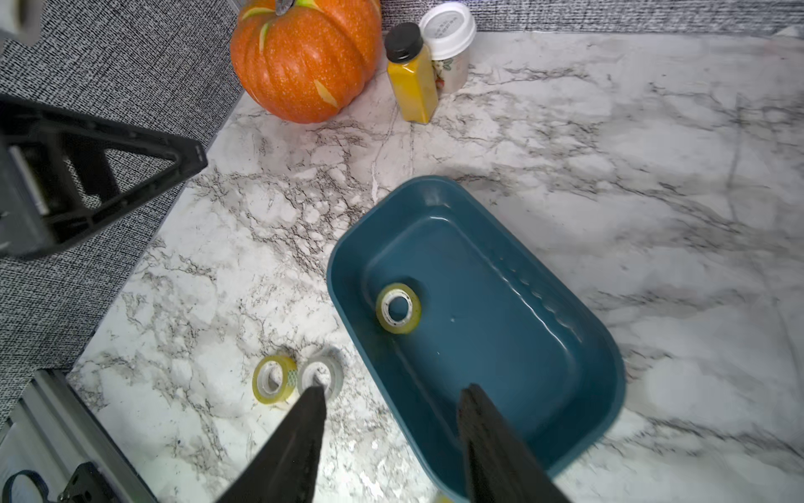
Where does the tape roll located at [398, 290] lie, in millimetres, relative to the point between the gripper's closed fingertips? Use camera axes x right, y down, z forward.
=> (5, -5, 214)
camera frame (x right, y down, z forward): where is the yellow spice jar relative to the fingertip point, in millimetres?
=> (22, -236, 235)
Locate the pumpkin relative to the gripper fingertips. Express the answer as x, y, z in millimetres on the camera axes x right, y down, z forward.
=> (-107, -265, 248)
